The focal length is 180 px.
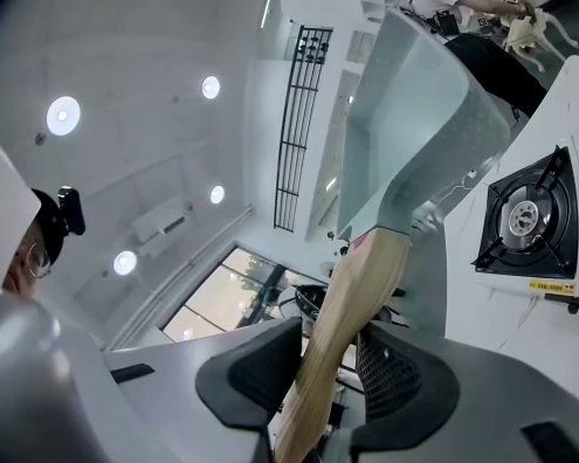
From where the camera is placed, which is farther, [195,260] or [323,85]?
[195,260]

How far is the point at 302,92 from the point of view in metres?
3.696

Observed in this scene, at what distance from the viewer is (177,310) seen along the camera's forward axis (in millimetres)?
4278

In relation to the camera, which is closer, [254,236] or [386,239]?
[386,239]

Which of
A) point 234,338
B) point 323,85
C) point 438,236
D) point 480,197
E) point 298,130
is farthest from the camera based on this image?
point 298,130

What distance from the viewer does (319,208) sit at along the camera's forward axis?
5.749 metres

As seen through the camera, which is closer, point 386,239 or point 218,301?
point 386,239

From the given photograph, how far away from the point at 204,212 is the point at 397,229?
5.837 metres

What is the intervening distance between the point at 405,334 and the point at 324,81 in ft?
15.675

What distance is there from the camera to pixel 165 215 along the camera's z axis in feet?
13.098

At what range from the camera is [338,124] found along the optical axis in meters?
4.059

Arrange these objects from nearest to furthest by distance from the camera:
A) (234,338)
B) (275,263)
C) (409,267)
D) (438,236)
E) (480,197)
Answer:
(234,338)
(480,197)
(438,236)
(409,267)
(275,263)

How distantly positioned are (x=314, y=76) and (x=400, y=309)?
16.395ft

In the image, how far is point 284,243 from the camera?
232.88 inches

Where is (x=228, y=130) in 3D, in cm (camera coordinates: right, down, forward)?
(-178.3, -280.0, 462.2)

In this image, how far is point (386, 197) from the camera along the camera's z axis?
0.236 feet

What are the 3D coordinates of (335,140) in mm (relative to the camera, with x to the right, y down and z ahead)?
(1152, -2465, 4360)

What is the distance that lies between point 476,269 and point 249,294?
16.699 ft

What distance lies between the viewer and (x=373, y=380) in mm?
64

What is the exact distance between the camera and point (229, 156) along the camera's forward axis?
5.104m

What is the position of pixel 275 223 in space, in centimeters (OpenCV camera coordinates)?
(-50.3, -27.1, 636.5)

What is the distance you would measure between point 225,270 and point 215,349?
568.2 centimetres

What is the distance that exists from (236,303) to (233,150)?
4341mm
